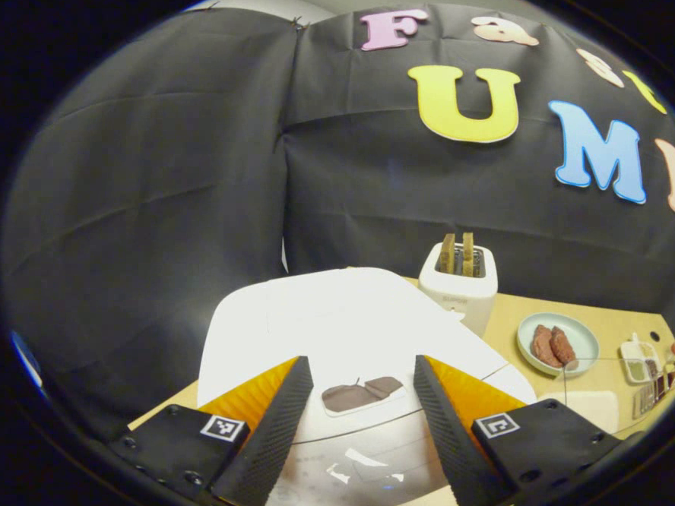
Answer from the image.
Q1. From the camera's point of view, how much farther is the spot at pixel (x=242, y=197) than the spot at pixel (x=250, y=415)? Report lengths in millimeters.
A1. 696 millimeters.

Q2. which of the spot at pixel (x=505, y=305) and the spot at pixel (x=375, y=208) does the camera see from farther away
A2. The spot at pixel (x=375, y=208).

Q3. Farther one, the spot at pixel (x=198, y=210) or the spot at pixel (x=281, y=124)?
A3. The spot at pixel (x=281, y=124).

Q4. Estimate how far from the lens the spot at pixel (x=267, y=147) is. Report lengths in millimeters.
A4. 792 millimeters.

